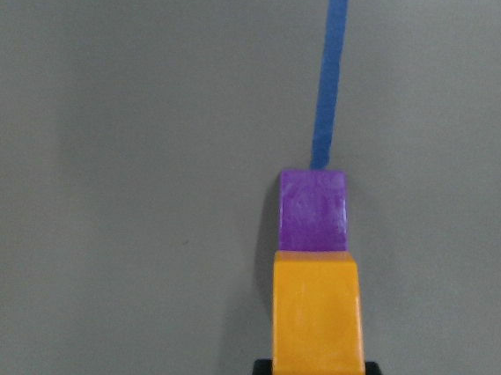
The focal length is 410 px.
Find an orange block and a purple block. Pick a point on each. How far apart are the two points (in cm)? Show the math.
Orange block: at (318, 325), depth ≈ 14.7 cm
Purple block: at (312, 194), depth ≈ 19.0 cm
Offset in the image plane ≈ 4.4 cm
Depth offset = 19.0 − 14.7 = 4.3 cm
Total distance = √(offset in the image plane² + depth offset²) = √(4.4² + 4.3²) = 6.2 cm
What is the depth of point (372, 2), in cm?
20.7
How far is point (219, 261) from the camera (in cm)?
21.7
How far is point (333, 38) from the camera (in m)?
0.209
